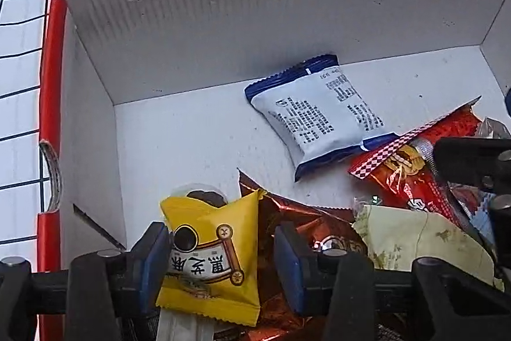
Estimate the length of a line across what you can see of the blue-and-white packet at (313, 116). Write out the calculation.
Real size ~ 5.3 cm
Edges: (281, 136), (356, 91)
Size in pixels = sqrt((356 - 281)**2 + (136 - 91)**2) = 87 px
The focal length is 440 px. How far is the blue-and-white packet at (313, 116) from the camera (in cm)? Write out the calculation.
Depth = focal length * real size / size in pixels = 440 * 5.3 / 87 = 26.8 cm
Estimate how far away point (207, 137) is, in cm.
27.3
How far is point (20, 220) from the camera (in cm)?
25.6
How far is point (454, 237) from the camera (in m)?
0.168
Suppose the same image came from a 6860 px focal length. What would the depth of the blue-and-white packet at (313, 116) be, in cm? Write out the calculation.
Depth = focal length * real size / size in pixels = 6860 * 5.3 / 87 = 417.9 cm
